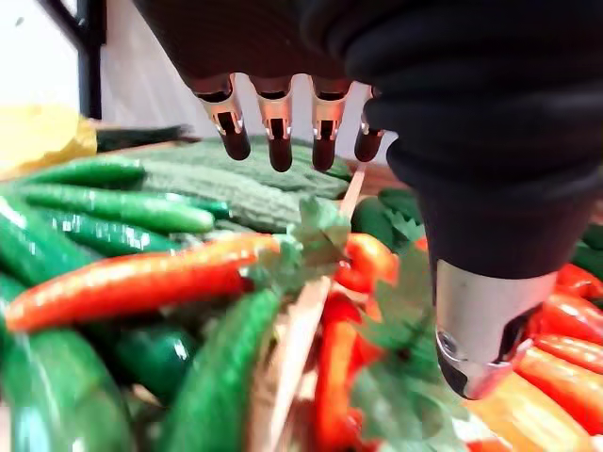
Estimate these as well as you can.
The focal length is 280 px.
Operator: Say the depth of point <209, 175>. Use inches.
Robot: 12.1
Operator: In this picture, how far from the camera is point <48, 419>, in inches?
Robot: 3.9
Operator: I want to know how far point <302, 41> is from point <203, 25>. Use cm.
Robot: 2.6
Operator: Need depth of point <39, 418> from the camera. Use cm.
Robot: 9.9
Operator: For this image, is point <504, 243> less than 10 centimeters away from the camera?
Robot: yes
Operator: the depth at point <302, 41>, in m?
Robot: 0.069
